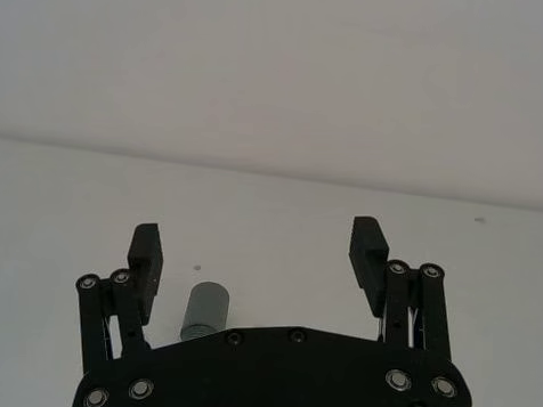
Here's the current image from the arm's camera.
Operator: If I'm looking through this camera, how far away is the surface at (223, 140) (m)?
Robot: Roughly 0.454 m from the viewpoint.
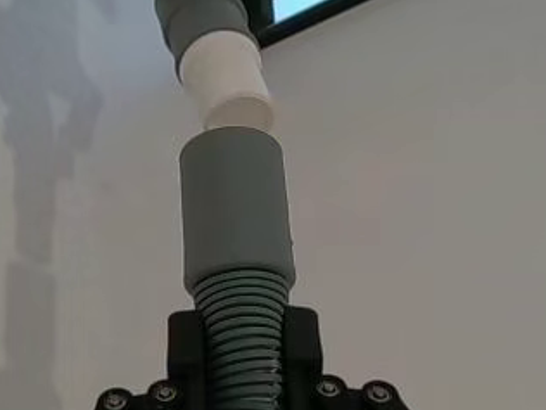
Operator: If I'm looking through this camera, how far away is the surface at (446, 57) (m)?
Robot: Roughly 0.688 m from the viewpoint.
